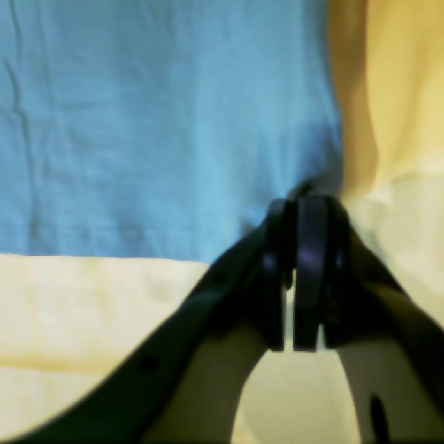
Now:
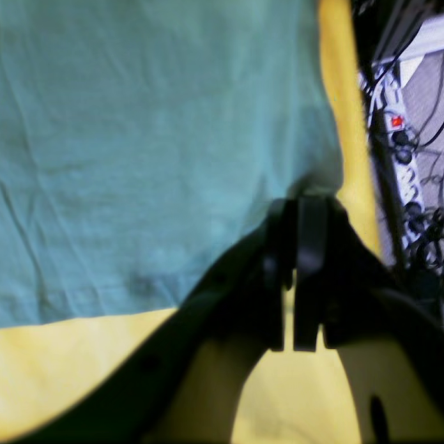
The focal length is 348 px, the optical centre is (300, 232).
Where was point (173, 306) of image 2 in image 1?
hidden
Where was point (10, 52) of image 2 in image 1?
out of view
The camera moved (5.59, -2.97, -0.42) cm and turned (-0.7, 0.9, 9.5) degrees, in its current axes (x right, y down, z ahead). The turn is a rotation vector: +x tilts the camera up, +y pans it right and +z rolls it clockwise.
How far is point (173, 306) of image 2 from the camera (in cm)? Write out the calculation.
Match in image 1: hidden, so can't triangulate
Estimated depth ≈ 20.2 cm
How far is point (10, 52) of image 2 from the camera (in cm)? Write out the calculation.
Match in image 1: out of view, so can't triangulate
Estimated depth ≈ 17.6 cm
